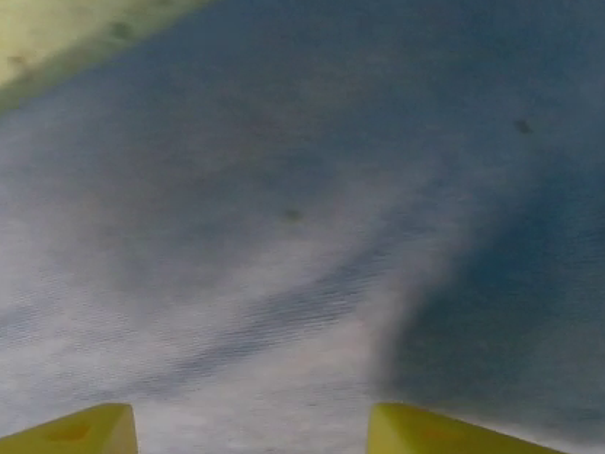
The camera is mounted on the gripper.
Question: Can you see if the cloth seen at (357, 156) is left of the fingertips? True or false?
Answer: False

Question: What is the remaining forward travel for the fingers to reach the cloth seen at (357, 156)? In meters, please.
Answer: Estimated 0.013 meters.

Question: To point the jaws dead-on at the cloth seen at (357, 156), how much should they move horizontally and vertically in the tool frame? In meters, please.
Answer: It's 0.016 meters right and 0.043 meters up in the gripper's frame.

